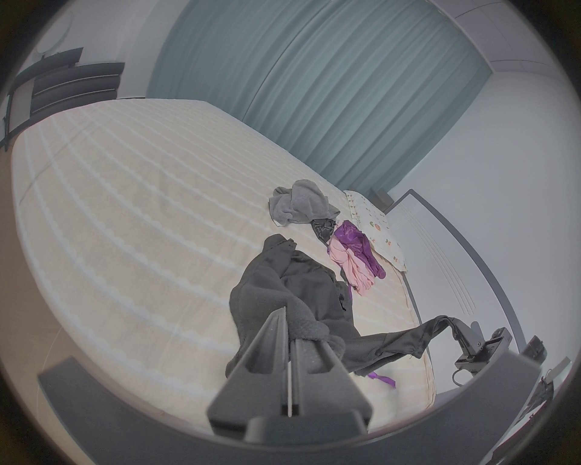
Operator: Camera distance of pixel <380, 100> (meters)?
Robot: About 1.035 m.
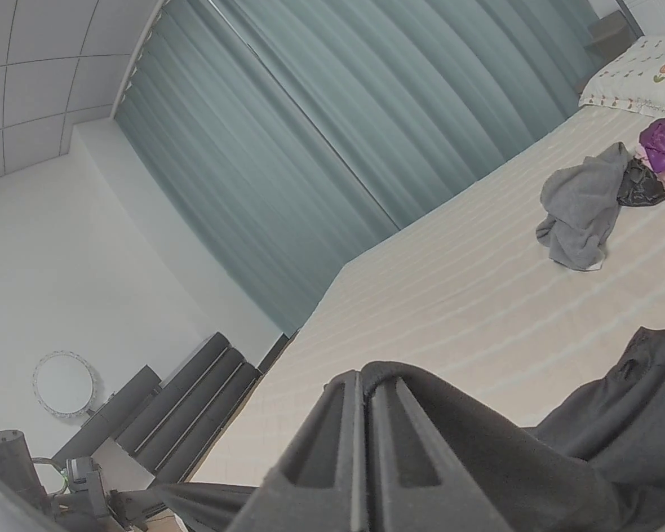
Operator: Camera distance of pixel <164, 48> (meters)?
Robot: About 1.796 m.
